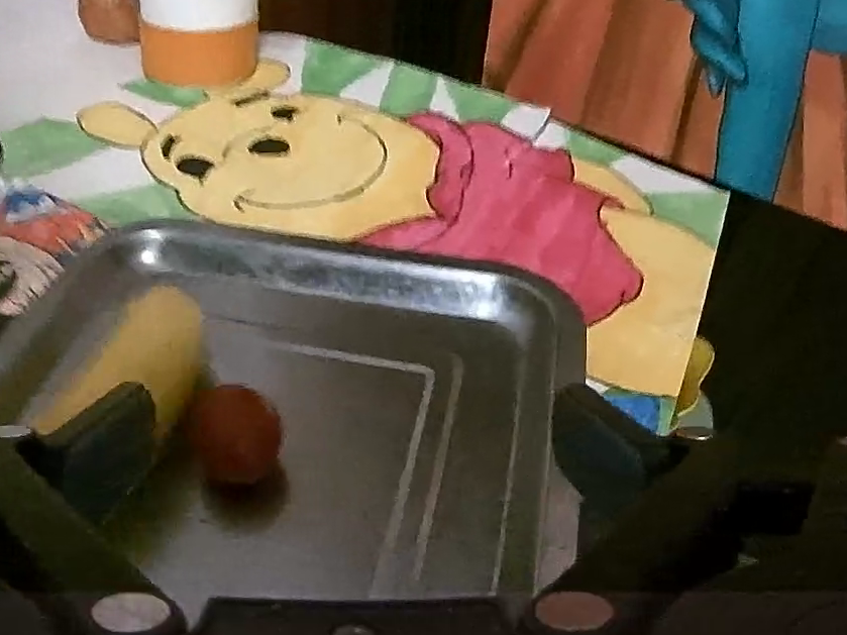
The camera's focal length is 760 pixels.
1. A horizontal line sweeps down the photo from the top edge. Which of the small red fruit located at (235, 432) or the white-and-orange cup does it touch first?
the white-and-orange cup
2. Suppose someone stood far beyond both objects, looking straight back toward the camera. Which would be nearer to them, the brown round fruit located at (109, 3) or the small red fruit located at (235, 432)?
the brown round fruit
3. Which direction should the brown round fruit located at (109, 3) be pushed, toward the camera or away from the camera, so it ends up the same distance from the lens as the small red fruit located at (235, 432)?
toward the camera
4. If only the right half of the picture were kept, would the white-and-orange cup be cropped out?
yes
